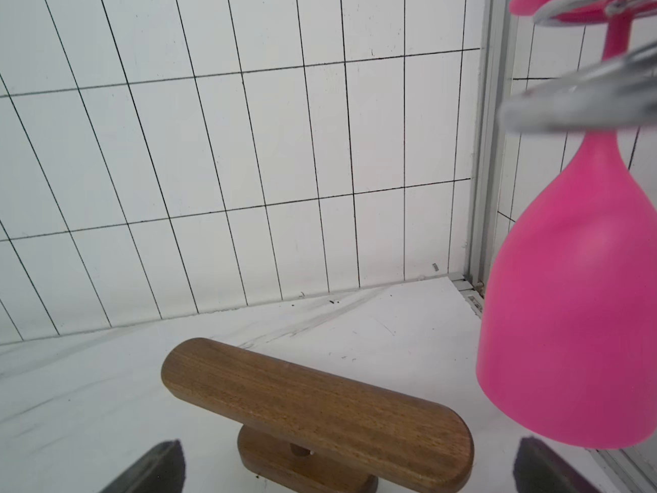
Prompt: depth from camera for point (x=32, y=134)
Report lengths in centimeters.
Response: 44.6 centimeters

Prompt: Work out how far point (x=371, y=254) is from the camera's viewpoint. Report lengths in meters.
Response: 0.538 meters

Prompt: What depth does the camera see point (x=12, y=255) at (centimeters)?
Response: 49.0 centimeters

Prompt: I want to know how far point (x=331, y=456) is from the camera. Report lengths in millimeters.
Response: 223 millimeters

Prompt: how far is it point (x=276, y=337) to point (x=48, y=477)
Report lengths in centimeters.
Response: 24.4 centimeters

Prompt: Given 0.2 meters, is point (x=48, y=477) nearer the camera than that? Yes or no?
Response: no

